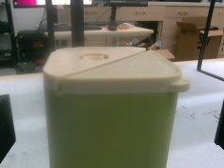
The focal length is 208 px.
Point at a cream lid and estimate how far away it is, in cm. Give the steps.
Location: (109, 73)
Edges: (44, 70), (179, 70)
Size in the image = 179 - 44 = 135 px
True size ~ 5.6 cm
Distance = focal length * true size / size in the image = 208 * 5.6 / 135 = 8.6 cm
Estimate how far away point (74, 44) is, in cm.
19.6
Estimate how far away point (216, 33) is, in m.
2.494
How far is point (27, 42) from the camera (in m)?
2.605
